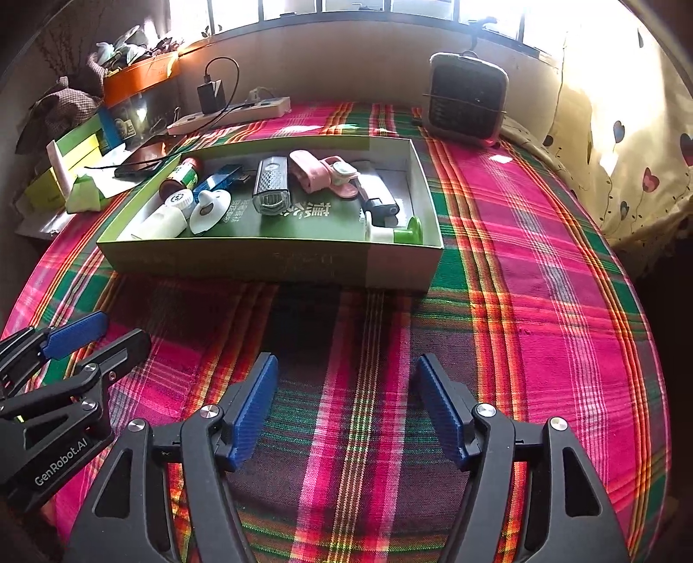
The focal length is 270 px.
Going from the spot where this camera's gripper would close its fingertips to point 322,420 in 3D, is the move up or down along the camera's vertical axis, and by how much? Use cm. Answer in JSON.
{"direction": "down", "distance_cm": 2.1}

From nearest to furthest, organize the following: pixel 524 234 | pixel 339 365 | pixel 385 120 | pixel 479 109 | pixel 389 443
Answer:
pixel 389 443
pixel 339 365
pixel 524 234
pixel 479 109
pixel 385 120

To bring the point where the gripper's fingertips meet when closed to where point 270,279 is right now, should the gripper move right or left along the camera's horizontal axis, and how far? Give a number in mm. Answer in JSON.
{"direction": "left", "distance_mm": 44}

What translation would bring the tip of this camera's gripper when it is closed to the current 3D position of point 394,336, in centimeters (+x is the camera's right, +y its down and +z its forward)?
(2.4, -1.3, 0.3)

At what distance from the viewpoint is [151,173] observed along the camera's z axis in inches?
10.53

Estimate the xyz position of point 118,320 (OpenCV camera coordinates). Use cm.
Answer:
(-15.8, 2.1, 13.6)

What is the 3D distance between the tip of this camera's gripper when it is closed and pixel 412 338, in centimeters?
3.6

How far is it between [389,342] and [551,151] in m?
0.58

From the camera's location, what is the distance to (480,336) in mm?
131

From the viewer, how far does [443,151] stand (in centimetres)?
28.1

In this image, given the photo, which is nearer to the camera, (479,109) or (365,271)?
(365,271)

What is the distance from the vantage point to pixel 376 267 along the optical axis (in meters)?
0.14

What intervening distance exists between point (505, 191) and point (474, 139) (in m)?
0.12

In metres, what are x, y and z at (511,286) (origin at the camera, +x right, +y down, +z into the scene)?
(0.110, -0.003, 0.152)

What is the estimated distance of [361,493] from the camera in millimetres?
86

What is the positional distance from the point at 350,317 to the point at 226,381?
7.2 centimetres

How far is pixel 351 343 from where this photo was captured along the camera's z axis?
0.429 ft

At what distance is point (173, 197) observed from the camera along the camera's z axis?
0.19 metres

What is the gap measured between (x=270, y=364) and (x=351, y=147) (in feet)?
0.66

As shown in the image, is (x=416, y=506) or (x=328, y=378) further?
(x=328, y=378)

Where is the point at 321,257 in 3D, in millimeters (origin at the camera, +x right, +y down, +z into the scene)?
(-12, -16, 132)

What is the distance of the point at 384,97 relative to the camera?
1.451 feet

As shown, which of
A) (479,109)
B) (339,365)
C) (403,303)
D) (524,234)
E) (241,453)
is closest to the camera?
(241,453)

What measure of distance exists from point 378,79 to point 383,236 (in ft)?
1.61

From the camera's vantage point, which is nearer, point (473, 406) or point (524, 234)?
point (473, 406)

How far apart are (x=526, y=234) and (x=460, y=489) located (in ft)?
0.65

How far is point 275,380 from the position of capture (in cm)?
11.3
